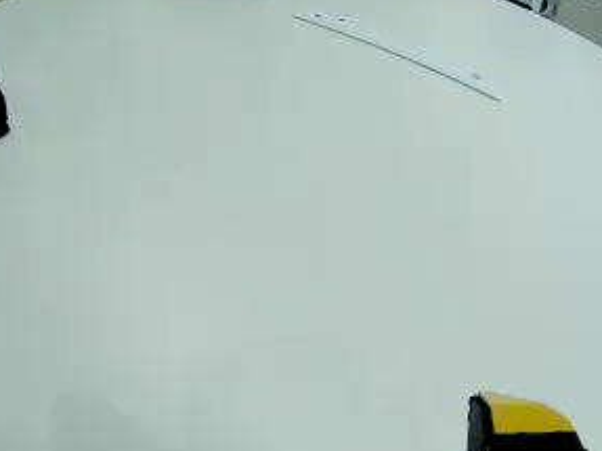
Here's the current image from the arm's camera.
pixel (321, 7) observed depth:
63.4 centimeters
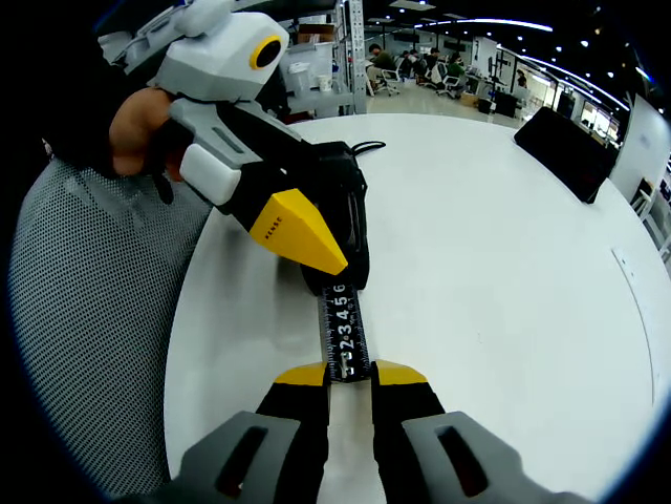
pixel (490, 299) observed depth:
14.5 centimeters
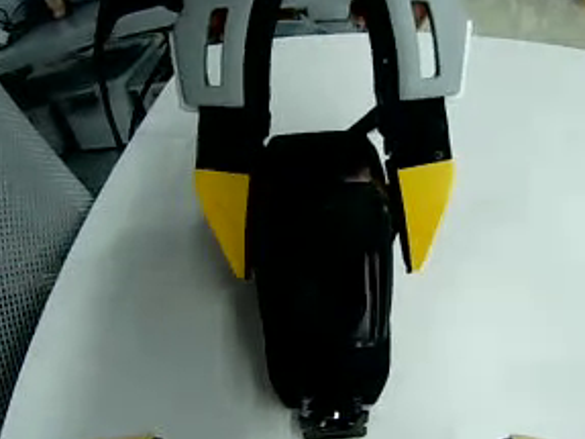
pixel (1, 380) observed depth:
18.5 centimeters
